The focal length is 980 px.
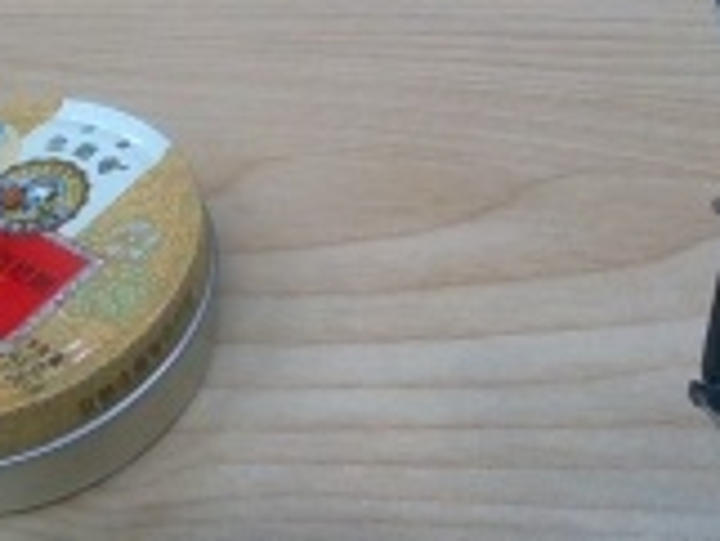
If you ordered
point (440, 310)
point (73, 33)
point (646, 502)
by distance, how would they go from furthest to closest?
point (73, 33) → point (440, 310) → point (646, 502)

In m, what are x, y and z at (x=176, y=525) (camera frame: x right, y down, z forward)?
(-0.026, 0.036, 0.139)

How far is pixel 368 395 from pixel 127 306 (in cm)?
4.1

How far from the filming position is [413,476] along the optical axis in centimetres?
14.6

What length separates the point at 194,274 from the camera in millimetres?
145

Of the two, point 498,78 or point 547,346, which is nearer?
point 547,346

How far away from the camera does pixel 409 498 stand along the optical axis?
143 mm

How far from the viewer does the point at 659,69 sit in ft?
0.70

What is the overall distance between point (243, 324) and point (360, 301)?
0.066ft

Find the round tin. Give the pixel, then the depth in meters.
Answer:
(42, 292), 0.137 meters

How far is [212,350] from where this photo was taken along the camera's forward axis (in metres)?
0.16

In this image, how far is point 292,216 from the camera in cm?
18.2

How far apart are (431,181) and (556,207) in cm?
2.3

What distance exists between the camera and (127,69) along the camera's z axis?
0.706 feet

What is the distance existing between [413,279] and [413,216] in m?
0.01

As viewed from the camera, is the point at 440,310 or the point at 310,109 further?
the point at 310,109

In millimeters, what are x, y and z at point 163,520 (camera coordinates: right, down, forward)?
(-28, 35, 140)

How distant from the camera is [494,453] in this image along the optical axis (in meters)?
0.15
